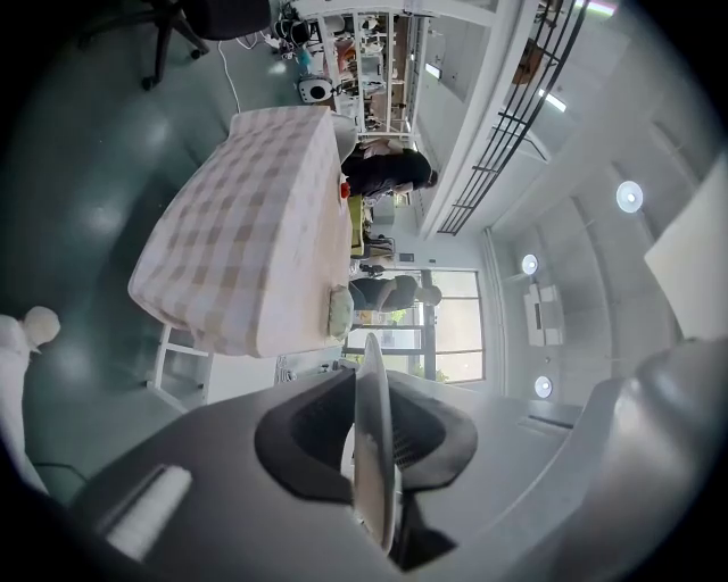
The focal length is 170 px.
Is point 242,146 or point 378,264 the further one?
point 378,264

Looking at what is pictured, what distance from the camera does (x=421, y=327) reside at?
4779mm

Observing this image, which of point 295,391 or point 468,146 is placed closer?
point 295,391

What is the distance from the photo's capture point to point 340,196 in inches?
24.60

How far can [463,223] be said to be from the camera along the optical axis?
15.024 ft

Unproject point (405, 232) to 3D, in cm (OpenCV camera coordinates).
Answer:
(129.4, -173.9, 517.1)

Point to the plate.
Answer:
(371, 421)

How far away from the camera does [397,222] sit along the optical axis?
206.58 inches

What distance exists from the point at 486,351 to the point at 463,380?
1.059m

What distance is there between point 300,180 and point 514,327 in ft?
18.991

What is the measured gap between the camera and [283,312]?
0.821 ft

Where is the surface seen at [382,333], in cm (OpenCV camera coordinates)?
(54.3, 134.4, 491.2)

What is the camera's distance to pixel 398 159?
5.272 ft

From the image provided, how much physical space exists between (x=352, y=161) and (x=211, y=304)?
2138mm

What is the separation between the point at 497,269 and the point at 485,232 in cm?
136.6

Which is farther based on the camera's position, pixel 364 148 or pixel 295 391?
pixel 364 148

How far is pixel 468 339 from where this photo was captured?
178.51 inches

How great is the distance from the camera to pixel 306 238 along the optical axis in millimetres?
334
